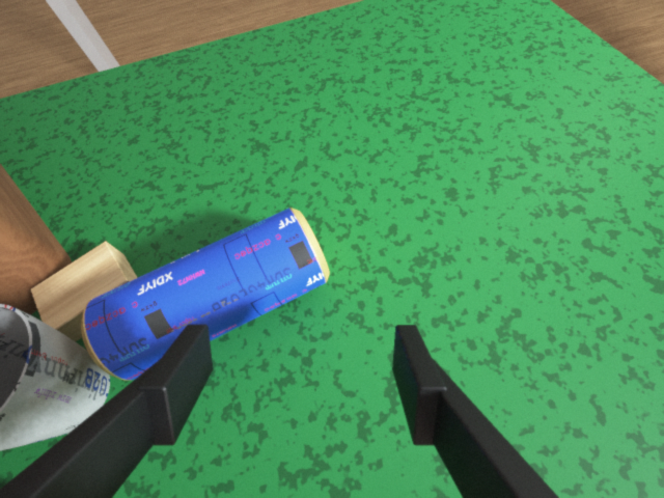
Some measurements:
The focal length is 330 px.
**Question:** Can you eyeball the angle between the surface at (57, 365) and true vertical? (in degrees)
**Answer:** 7°

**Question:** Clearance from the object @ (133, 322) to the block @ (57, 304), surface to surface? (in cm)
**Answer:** 1.1 cm

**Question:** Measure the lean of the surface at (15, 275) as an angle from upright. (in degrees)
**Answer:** 0°

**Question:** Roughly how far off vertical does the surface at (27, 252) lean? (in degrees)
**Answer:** 0°

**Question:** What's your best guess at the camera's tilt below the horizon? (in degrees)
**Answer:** 60°

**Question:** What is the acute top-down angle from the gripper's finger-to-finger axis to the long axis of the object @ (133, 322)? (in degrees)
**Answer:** 27°

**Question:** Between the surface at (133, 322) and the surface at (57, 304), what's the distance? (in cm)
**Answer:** 8.8 cm

